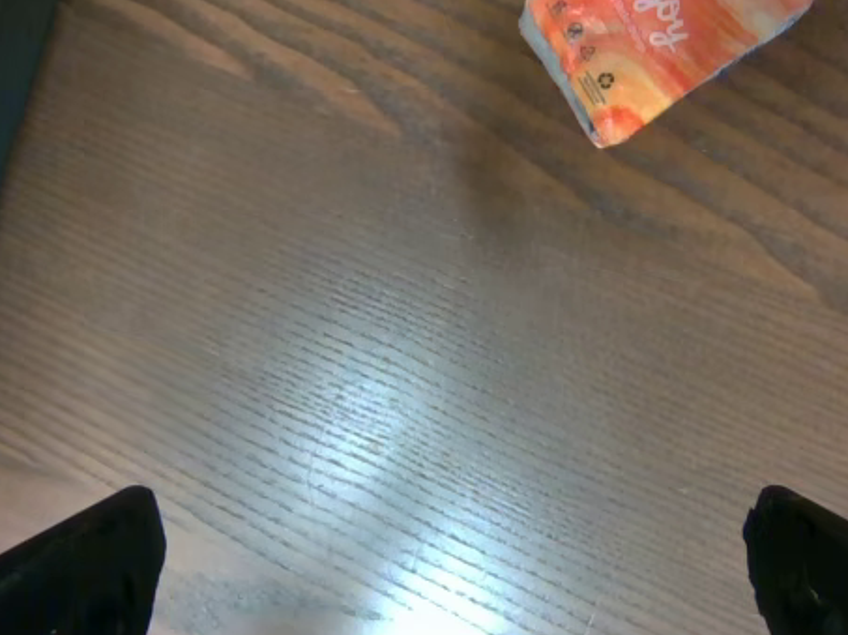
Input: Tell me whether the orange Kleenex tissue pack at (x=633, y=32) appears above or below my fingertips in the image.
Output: Above.
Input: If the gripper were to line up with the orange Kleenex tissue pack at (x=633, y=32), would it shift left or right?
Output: Right.
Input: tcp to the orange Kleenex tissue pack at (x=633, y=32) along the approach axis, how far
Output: 12 cm.
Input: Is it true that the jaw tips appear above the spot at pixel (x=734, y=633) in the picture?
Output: Yes.
